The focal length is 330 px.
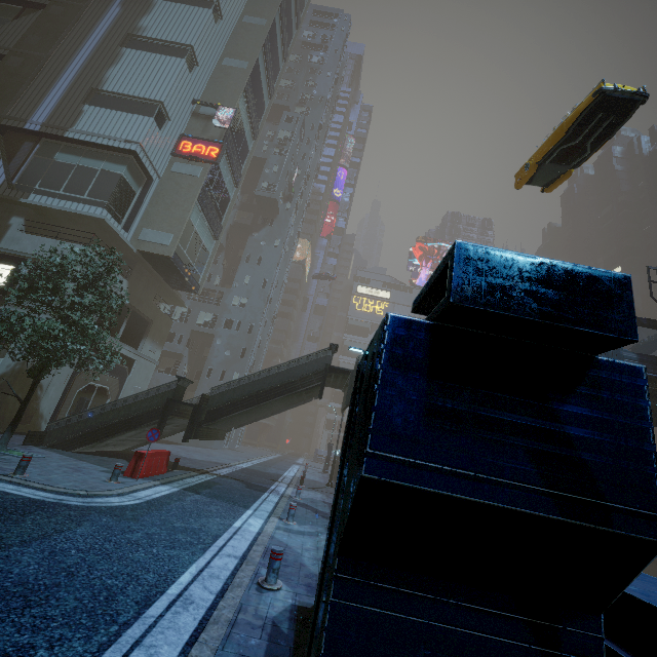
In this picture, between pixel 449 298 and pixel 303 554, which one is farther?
pixel 303 554

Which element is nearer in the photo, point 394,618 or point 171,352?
point 394,618

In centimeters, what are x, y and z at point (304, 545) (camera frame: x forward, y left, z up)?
(879, 65, -581)

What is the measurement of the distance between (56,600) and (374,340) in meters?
5.46

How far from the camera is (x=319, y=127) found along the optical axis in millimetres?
51031

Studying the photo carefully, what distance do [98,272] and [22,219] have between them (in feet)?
33.5

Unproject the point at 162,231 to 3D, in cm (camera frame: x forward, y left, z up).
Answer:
(2236, 1128, 660)

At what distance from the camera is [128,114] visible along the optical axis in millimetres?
21766

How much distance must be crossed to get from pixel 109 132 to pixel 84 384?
52.9 ft

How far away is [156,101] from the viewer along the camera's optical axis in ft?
73.4

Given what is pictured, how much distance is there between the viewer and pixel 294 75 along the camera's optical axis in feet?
167

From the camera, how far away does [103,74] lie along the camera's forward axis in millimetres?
22891

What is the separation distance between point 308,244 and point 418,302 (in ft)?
248

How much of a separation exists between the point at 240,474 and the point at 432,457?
792 inches

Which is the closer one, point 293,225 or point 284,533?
point 284,533

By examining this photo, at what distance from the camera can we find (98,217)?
18.6 metres

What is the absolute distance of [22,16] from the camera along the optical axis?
82.9 feet

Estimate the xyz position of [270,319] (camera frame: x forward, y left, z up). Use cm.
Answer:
(4541, 802, 121)

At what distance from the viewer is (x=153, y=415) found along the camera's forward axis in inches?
592

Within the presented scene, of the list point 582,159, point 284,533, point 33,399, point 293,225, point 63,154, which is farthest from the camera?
point 293,225

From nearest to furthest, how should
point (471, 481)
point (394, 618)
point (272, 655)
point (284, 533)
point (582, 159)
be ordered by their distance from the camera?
point (471, 481) → point (394, 618) → point (272, 655) → point (284, 533) → point (582, 159)

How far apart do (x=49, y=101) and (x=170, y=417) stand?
76.3 ft

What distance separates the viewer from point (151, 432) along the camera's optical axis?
39.7 ft
